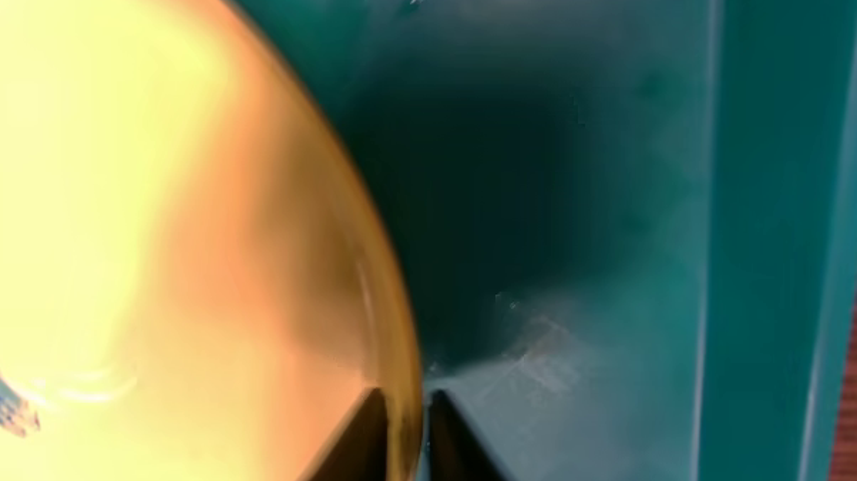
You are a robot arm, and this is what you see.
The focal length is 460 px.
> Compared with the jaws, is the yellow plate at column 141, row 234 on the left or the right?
Left.
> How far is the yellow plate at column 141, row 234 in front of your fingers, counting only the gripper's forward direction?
Approx. 0.6 in.
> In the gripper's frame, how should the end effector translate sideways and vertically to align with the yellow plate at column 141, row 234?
Left: 2.2 in, up: 1.3 in.
